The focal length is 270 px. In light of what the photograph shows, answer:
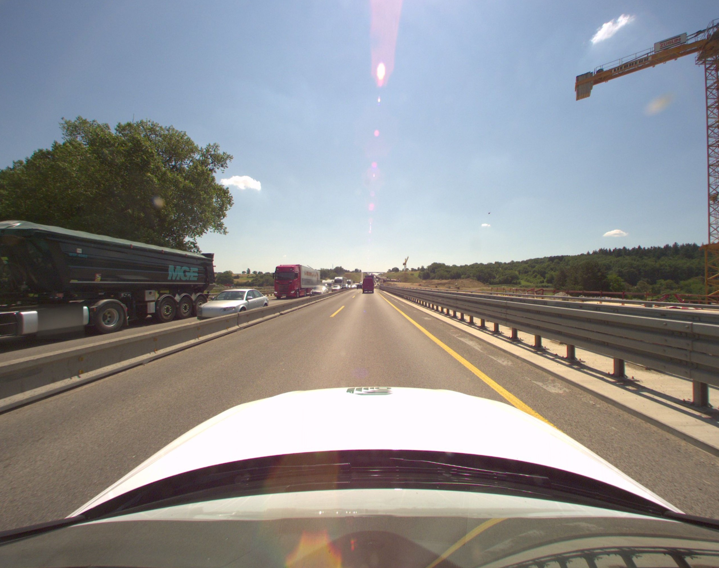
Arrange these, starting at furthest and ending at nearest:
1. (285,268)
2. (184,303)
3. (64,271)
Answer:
(285,268)
(184,303)
(64,271)

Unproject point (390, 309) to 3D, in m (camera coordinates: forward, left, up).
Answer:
(16.69, -1.93, -1.55)

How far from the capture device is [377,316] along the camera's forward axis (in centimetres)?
1334

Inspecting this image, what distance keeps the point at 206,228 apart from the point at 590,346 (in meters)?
38.1

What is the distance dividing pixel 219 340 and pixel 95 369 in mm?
3351

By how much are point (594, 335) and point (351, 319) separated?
364 inches

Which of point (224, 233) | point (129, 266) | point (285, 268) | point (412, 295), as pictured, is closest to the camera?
point (129, 266)

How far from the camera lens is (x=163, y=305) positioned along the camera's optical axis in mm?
11896

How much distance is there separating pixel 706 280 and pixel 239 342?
54.2m

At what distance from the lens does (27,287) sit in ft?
26.6

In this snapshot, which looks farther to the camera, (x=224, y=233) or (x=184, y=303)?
(x=224, y=233)

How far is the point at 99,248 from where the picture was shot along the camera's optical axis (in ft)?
29.9

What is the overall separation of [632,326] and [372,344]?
4868mm

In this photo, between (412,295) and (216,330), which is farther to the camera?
(412,295)

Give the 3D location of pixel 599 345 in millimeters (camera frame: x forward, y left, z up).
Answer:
(4166, -3725, -946)

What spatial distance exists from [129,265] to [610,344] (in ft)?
45.5

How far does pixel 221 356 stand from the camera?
242 inches

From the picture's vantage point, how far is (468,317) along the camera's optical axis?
11.8 meters

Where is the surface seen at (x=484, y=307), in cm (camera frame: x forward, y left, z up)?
(831, -384, -71)

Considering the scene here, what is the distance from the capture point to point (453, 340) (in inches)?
289

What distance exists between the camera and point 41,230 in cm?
792

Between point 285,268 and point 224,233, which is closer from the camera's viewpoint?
point 285,268

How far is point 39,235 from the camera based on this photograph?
7.65 m
